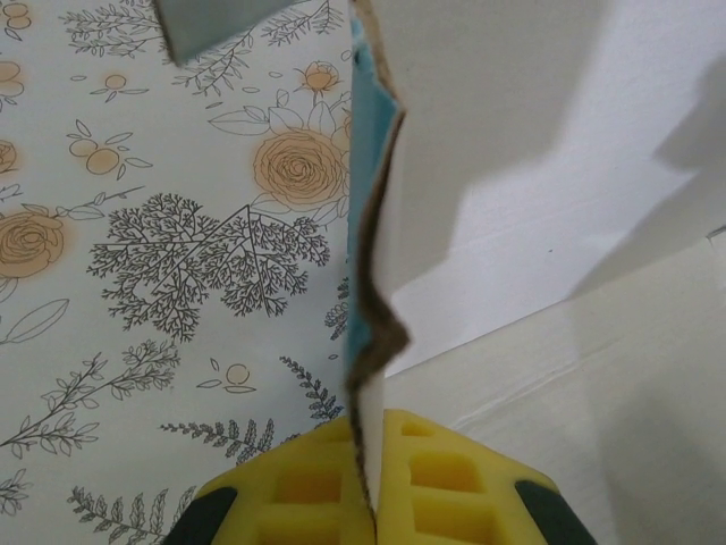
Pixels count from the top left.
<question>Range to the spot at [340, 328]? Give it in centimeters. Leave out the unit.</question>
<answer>16.5</answer>
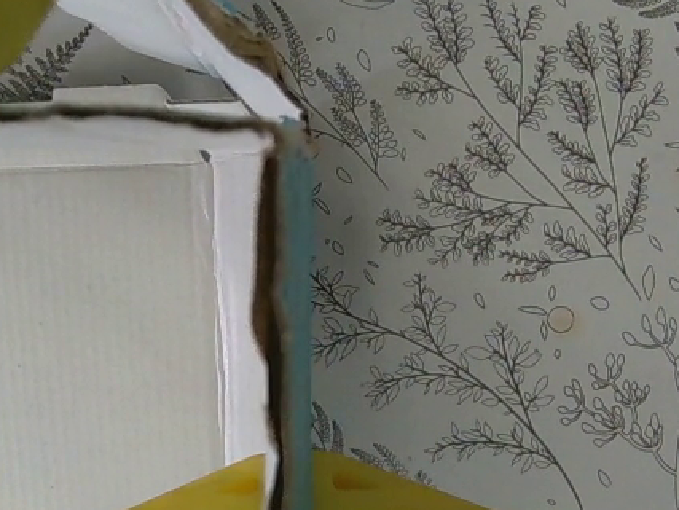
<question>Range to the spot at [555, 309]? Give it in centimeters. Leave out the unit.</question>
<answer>21.3</answer>
